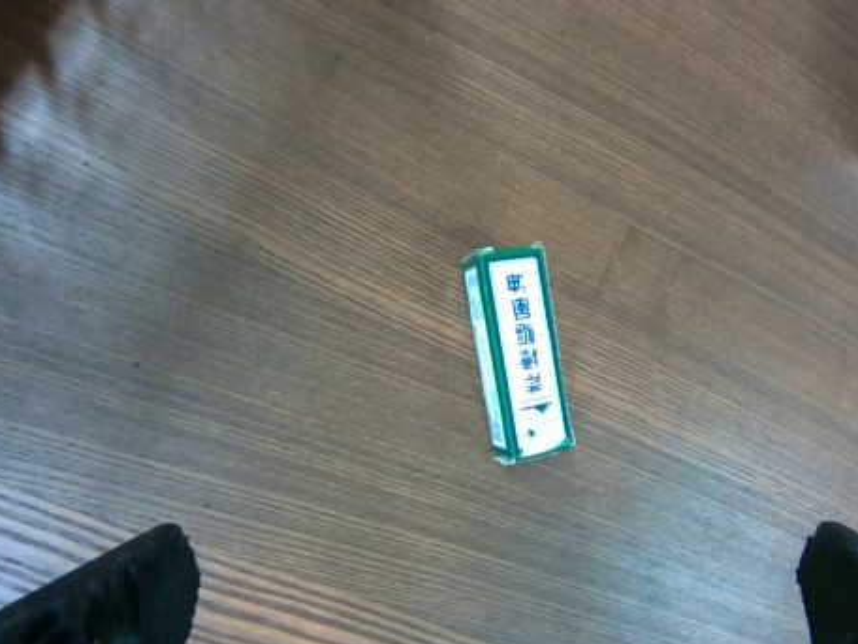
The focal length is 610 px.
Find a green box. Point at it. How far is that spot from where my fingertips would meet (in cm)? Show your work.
Where the fingertips would meet: at (497, 557), depth ≈ 9.5 cm
Green box: at (507, 279), depth ≈ 27.1 cm
Forward = object depth - fingertip depth = 27.1 - 9.5 = 17.6 cm
Right of the fingertips ≈ 0.3 cm
Down from the fingertips ≈ -6.1 cm
Total distance = √(forward² + right² + down²) = √(17.6² + 0.3² + (-6.1)²) = 18.6 cm
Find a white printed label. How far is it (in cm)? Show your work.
Pixel: (524, 319)
Edges: (514, 258), (542, 452)
Apparent size = √((542 - 514)² + (452 - 258)²) = 196 px
Physical size ≈ 8.7 cm
Distance from the camera = focal length × physical size / apparent size = 610 × 8.7 / 196 = 27.1 cm
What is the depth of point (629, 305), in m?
0.323
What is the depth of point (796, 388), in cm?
35.9
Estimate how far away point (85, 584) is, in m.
0.072
